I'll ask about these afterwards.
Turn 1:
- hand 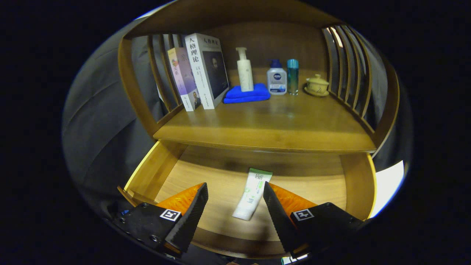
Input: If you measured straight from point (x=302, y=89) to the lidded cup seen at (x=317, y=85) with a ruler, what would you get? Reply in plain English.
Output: About 9.8 cm apart.
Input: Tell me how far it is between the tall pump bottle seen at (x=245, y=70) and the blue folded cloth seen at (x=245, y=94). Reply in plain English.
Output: Around 9.5 cm.
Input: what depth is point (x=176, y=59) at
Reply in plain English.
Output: I'd say 21.8 cm.
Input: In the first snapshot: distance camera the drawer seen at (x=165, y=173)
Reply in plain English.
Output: About 29.1 cm.
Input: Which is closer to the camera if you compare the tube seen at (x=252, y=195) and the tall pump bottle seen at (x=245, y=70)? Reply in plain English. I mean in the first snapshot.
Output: That would be the tube.
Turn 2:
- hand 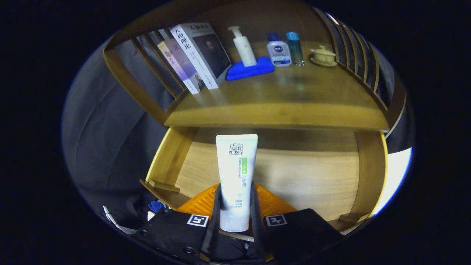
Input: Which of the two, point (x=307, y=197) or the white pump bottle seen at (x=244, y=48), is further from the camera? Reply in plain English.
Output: The white pump bottle seen at (x=244, y=48) is further.
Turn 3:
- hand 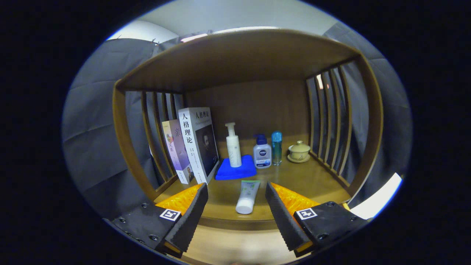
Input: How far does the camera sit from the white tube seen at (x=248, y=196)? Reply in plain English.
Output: Looks like 23.5 cm.
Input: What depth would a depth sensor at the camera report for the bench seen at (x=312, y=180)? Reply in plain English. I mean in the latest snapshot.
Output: About 28.0 cm.
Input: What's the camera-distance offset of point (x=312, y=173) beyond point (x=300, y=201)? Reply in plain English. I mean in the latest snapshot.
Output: Estimated 22.8 cm.
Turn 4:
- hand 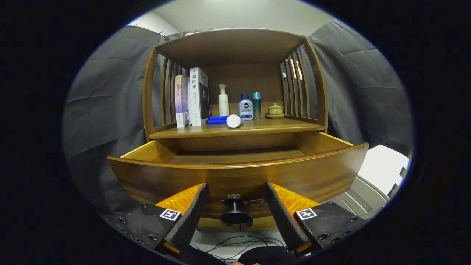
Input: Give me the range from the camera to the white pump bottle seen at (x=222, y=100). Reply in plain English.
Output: Somewhere near 50.3 cm.
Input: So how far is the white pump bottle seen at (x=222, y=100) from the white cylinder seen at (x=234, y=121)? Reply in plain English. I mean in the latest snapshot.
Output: Close to 24.4 cm.
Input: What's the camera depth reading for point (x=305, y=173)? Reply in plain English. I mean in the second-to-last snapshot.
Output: That's 32.6 cm.
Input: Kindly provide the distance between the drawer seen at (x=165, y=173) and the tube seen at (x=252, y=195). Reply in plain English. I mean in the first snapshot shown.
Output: They're about 25.1 cm apart.
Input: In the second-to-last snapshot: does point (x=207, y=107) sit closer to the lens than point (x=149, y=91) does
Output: no
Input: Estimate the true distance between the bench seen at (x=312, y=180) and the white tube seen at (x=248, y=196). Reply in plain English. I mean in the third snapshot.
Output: About 19.9 cm, straight-line.
